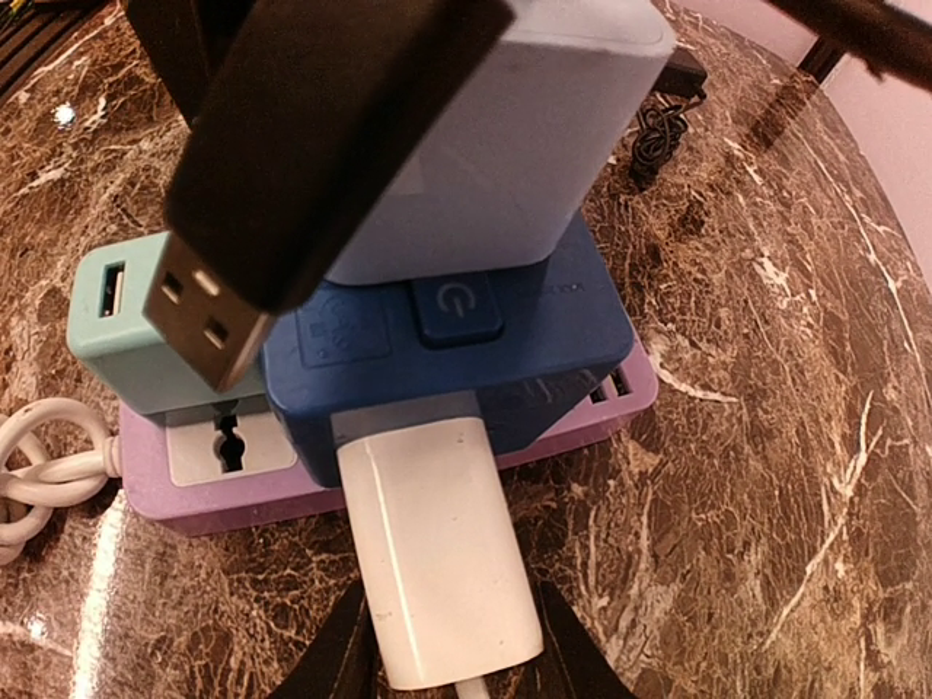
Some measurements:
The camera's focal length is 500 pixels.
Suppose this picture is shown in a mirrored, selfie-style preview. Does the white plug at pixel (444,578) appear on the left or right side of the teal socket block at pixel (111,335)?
left
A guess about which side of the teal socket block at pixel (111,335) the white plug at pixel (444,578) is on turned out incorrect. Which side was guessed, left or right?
left
